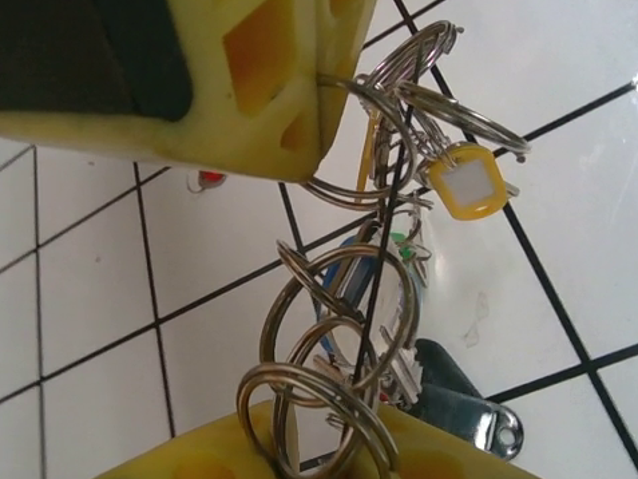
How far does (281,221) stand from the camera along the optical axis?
28.9cm

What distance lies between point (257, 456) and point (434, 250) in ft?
0.606

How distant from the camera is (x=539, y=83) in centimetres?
24.6

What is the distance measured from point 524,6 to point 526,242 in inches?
4.85

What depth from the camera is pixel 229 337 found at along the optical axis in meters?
0.281

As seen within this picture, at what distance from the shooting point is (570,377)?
20.3 centimetres

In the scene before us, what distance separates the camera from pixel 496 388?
0.702 feet

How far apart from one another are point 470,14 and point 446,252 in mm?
129

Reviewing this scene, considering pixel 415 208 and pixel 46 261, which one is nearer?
pixel 415 208

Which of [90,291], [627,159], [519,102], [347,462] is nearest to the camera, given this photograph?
[347,462]

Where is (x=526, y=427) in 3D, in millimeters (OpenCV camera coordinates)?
(80, 73, 205)

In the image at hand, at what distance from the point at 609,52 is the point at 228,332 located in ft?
0.744

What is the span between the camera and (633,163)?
0.711ft

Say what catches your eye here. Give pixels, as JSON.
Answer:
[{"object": "split ring", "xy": [321, 428]}]

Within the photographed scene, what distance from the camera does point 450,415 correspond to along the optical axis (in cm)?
21.4

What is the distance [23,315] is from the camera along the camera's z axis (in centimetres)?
36.6

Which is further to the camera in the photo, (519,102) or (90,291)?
(90,291)

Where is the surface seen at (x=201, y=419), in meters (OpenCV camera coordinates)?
(-0.061, 0.093, 0.273)
